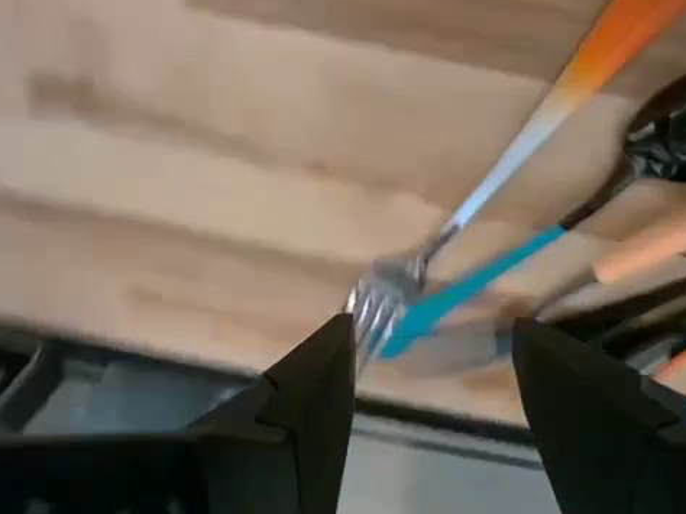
The end effector reaches the orange-handled fork at 510,154 with its fingertips after moving 1.0 inches to the right, 1.2 inches up and 2.4 inches forward.
The off-center distance of the teal handle at 475,281 from the gripper centerline is 0.8 inches to the right.
The approach-axis offset between the TCP and the teal handle at 475,281 is 3.2 inches.
